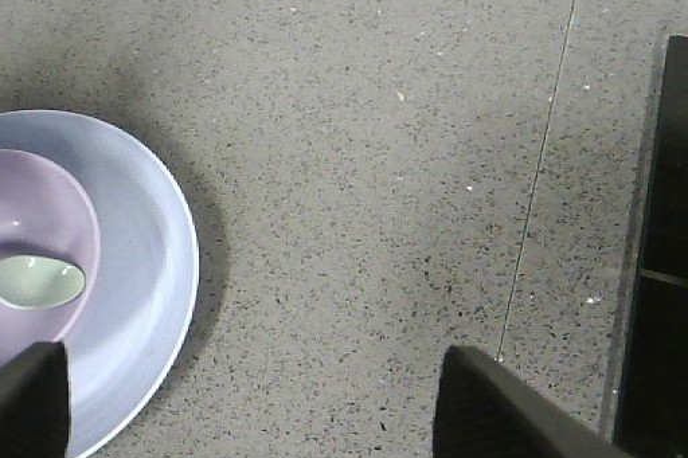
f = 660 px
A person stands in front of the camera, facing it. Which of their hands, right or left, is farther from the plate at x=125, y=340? left
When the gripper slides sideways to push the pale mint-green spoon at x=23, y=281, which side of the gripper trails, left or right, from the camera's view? right
